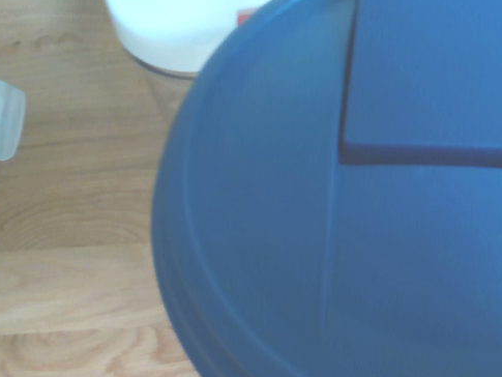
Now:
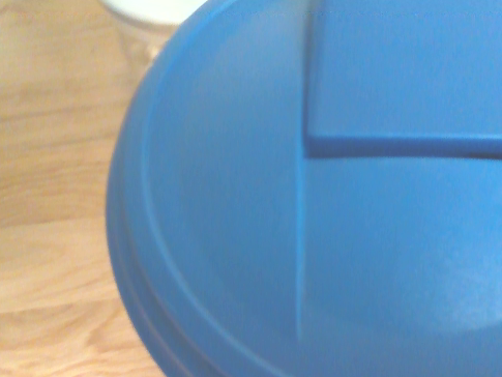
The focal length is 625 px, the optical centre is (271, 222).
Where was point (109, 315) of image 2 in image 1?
[130, 343]
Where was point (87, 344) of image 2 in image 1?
[107, 371]
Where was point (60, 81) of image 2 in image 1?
[108, 108]
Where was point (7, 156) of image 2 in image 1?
[51, 180]
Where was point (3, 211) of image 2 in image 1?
[42, 234]
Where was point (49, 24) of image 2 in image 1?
[103, 52]
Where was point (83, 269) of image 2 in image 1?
[110, 296]
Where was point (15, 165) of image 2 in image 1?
[57, 189]
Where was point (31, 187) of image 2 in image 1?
[70, 212]
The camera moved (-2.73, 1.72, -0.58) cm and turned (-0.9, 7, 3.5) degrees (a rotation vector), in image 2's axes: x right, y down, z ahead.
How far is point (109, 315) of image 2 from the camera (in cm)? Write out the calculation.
Same point in image 1: (130, 343)
Lens distortion: small
Corrected for the turn = (130, 343) rotated by (0.9, -7, -3.5) degrees = (55, 348)
Disparity in x = 55 - 109 = -54 px
Pixels from centre = 55 - 271 = -216 px
Depth = (focal length × move right - pixels from centre × move ahead) / disparity = (625 × (-2.73) - (-216) × (-0.58)) / (-54) = (-1706.25 - 125.28) / (-54) = -1831.53 / (-54) = 33.9 cm
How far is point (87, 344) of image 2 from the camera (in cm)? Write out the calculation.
Same point in image 1: (107, 371)
Lens distortion: small
Corrected for the turn = (107, 371) rotated by (0.9, -7, -3.5) degrees = (33, 379)
Disparity in x = 33 - 87 = -54 px
Pixels from centre = 33 - 271 = -238 px
Depth = (focal length × move right - pixels from centre × move ahead) / disparity = (625 × (-2.73) - (-238) × (-0.58)) / (-54) = (-1706.25 - 138.04) / (-54) = -1844.29 / (-54) = 34.2 cm
